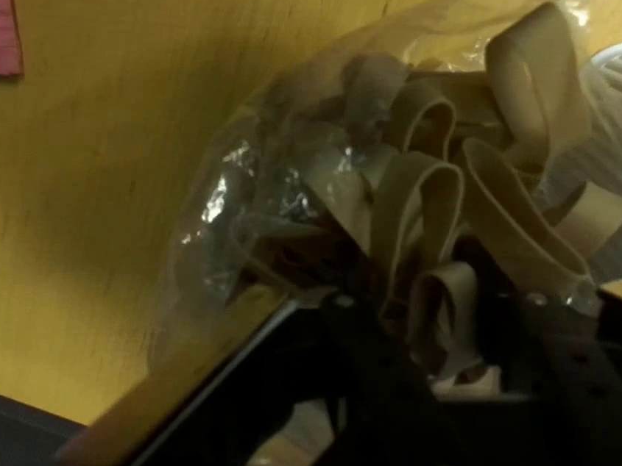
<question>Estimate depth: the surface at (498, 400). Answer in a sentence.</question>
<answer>Relative to the camera, the surface at (498, 400) sits at a depth of 0.093 metres.</answer>
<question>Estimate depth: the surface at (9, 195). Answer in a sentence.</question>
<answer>Relative to the camera, the surface at (9, 195) sits at a depth of 0.347 metres.</answer>
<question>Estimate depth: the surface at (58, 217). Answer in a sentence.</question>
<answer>Relative to the camera, the surface at (58, 217) sits at a depth of 0.348 metres.</answer>
